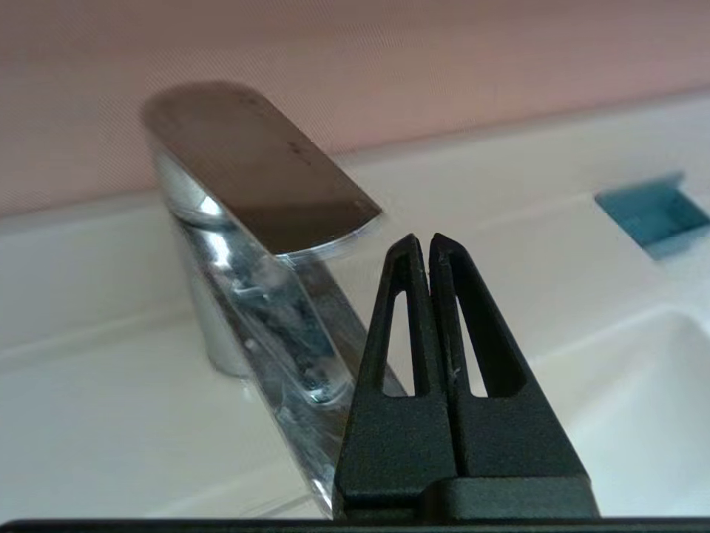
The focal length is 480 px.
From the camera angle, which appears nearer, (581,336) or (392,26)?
(392,26)

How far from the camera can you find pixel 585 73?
0.320m

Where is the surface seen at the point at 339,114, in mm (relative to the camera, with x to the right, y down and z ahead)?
(-8, -85, 270)

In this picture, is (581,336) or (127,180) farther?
(581,336)

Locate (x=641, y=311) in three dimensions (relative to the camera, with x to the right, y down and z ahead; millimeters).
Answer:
(198, 31, 319)

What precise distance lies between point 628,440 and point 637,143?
232mm

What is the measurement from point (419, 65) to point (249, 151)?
0.156 meters

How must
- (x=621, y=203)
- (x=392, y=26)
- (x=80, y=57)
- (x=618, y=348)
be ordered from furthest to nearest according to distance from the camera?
(x=621, y=203) → (x=618, y=348) → (x=392, y=26) → (x=80, y=57)

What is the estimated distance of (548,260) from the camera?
13.83 inches

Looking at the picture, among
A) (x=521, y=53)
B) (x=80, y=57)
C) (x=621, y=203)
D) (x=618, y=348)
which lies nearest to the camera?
(x=80, y=57)

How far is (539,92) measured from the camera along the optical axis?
0.316m

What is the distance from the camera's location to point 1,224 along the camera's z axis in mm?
237

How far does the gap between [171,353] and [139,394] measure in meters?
0.029

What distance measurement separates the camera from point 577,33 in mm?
294

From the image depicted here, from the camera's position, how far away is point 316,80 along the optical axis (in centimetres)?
25.1

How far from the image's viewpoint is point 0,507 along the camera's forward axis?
0.235m

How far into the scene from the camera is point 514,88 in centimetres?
30.6

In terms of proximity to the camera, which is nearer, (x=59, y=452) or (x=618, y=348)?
(x=59, y=452)

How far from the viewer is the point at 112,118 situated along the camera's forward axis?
226 millimetres

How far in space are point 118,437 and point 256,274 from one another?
14.1 centimetres

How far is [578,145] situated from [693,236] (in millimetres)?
157

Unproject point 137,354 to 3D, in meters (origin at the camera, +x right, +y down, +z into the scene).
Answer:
(-0.130, 0.053, 0.292)

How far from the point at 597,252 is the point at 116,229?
12.82 inches
